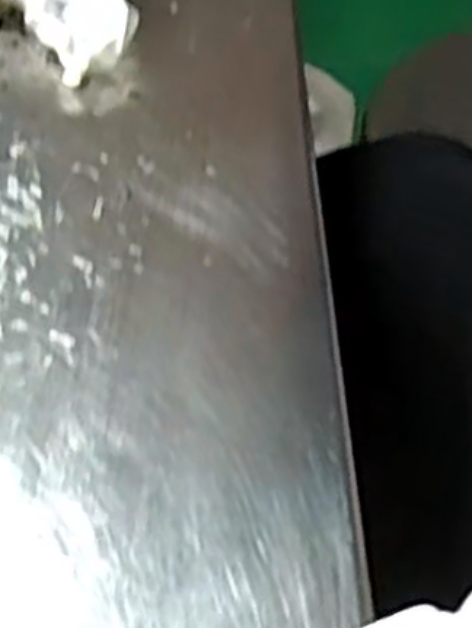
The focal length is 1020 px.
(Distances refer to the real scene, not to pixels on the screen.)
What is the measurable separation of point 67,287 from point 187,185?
0.175ft

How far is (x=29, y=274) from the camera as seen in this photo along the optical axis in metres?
0.299

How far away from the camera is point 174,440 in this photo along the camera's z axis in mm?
269

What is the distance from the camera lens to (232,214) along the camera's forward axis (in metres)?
0.317

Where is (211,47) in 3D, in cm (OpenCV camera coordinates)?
(-0.9, -9.2, 36.2)

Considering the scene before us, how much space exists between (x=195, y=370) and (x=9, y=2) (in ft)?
0.547

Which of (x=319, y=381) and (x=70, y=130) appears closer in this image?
(x=319, y=381)

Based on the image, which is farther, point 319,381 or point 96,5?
point 96,5

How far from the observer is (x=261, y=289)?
303 millimetres

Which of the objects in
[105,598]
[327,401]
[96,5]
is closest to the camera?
[105,598]

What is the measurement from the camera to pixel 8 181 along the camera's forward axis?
31.9 cm

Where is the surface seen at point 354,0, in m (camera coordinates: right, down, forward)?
(0.234, -0.626, 2.129)

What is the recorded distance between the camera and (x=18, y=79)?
349mm

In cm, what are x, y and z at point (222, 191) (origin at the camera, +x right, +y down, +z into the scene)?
(-0.5, -3.8, 32.2)

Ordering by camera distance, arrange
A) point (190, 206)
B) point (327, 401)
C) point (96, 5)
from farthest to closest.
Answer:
1. point (96, 5)
2. point (190, 206)
3. point (327, 401)

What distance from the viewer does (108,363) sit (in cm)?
28.2

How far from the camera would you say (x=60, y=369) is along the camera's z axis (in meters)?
0.280

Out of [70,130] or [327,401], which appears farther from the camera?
[70,130]

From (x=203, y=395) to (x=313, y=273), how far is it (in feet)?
0.183

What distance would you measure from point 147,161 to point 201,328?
0.066 meters

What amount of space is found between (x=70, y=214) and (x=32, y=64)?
0.071 meters

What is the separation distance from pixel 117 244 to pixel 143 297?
2.2cm

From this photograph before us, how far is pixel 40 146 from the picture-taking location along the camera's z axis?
329 mm
